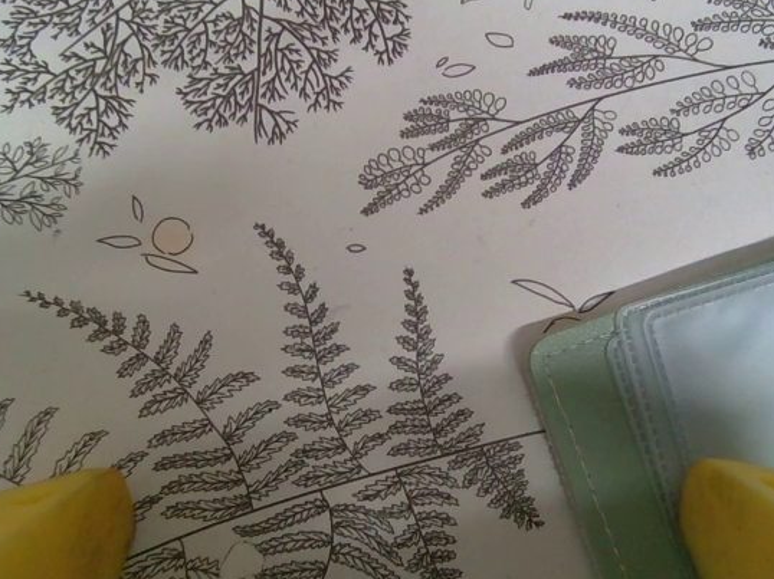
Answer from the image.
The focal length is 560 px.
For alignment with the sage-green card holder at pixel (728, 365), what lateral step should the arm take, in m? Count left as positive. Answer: -0.057
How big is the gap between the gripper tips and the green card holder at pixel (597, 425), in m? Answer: 0.034
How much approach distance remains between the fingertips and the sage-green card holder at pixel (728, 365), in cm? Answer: 1.3
